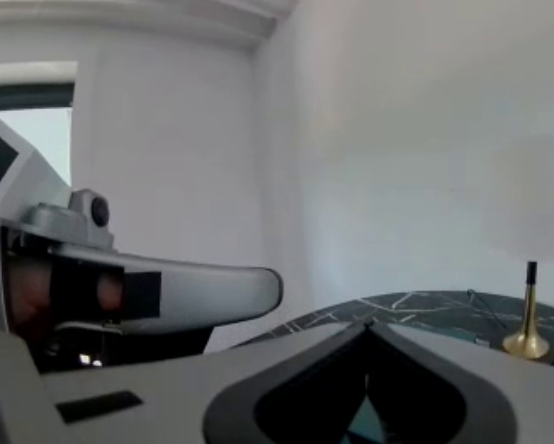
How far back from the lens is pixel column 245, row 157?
Somewhere near 164 centimeters.
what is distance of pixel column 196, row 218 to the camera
Looks like 152 centimeters.
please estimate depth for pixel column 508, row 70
37 centimeters.
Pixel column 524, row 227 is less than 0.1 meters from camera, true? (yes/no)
No
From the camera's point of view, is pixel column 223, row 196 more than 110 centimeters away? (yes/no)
Yes
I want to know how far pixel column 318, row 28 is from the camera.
That's 97 centimeters.
